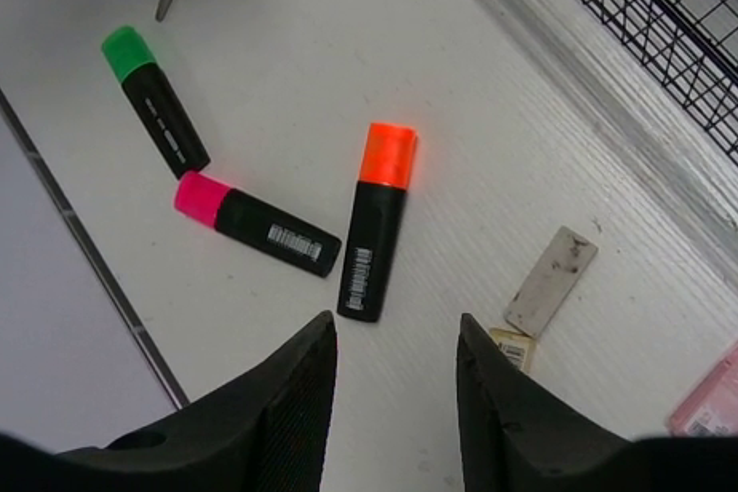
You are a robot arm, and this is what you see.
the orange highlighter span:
10.4 centimeters.
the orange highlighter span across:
2.5 centimeters.
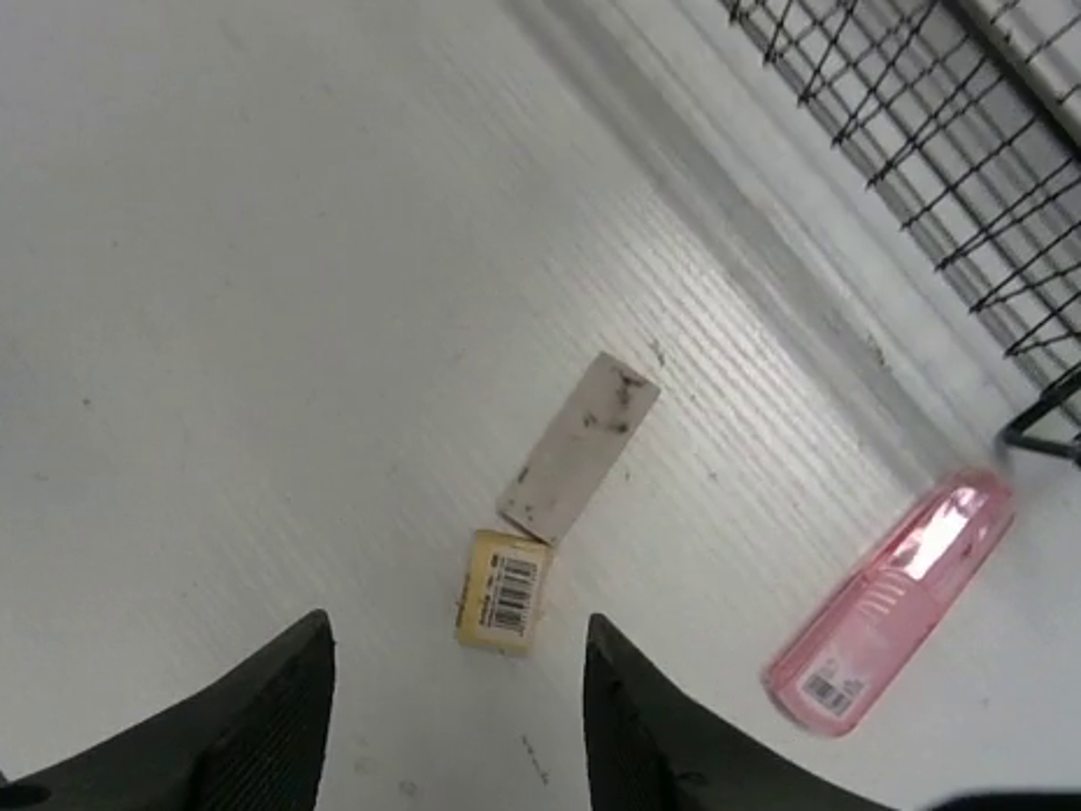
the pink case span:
8.7 centimeters.
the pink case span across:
2.5 centimeters.
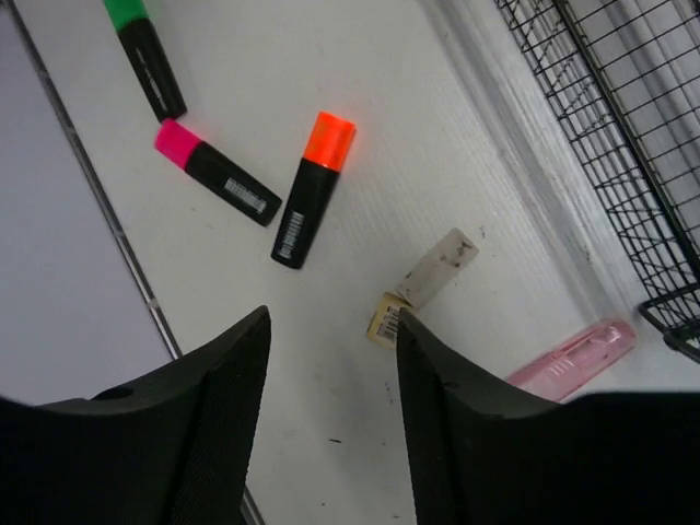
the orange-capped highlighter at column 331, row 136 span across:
2.5 centimeters.
